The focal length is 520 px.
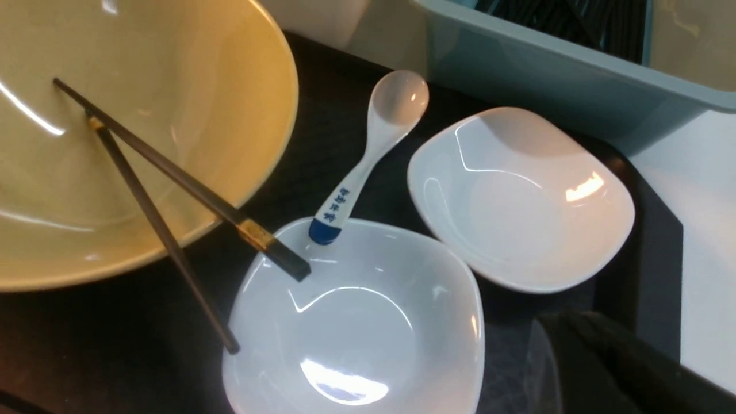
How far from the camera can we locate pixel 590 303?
12.60 inches

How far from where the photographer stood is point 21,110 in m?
0.313

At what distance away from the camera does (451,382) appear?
265 millimetres

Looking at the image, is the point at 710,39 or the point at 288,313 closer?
the point at 288,313

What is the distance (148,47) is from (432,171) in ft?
0.652

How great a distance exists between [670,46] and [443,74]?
20.1 cm

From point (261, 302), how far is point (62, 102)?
0.604 feet

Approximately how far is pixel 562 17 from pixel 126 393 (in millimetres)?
441

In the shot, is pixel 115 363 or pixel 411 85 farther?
pixel 411 85

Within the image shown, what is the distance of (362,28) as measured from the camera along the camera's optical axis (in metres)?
0.400

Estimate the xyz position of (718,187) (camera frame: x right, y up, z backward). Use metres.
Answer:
(0.255, 0.022, -0.393)

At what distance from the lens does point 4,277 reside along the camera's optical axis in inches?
7.87

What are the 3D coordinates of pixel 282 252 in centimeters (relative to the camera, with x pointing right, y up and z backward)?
(-3.9, -1.4, -21.2)

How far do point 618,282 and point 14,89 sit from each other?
377 mm

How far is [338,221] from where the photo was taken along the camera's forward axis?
29.0 centimetres

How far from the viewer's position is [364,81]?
40.2 centimetres

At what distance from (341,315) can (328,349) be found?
2.0 cm

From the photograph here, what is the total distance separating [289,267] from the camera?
0.688 feet

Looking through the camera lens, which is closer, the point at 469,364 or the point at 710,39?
the point at 469,364

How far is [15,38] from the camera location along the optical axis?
0.302m

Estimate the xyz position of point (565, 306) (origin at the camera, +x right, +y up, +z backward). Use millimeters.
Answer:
(113, -54, -318)
